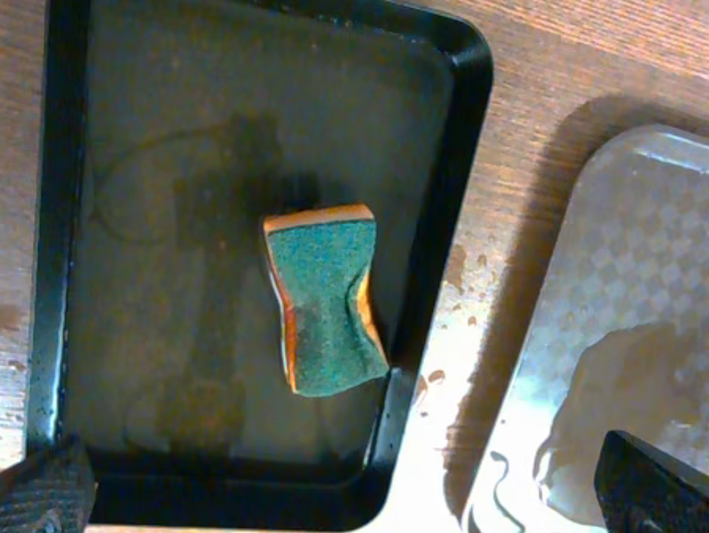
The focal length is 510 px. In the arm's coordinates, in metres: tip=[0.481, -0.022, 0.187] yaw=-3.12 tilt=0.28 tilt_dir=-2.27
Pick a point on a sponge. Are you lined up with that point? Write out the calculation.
Sponge: pixel (326, 300)
Where the gripper would land: (282, 270)
Error right in the image ~ 0.022 m
Error up in the image ~ -0.016 m
Image right, in the arm's axes = (cos(yaw), sin(yaw)) = (cos(-3.12), sin(-3.12)) = (-1.000, -0.022)
Image up, in the arm's axes = (-sin(yaw), cos(yaw)) = (0.022, -1.000)
Move = error right * image right + error up * image up = 0.022 * (-1.000, -0.022) + (-0.016) * (0.022, -1.000) = (-0.022, 0.016) m
Goal = tip + move = (0.481, -0.022) + (-0.022, 0.016) = (0.459, -0.006) m
Length of the move = sqrt((-0.022)**2 + 0.016**2) = 0.027 m
Lined up (within 0.02 m)? 0.027 >= 0.02, so no
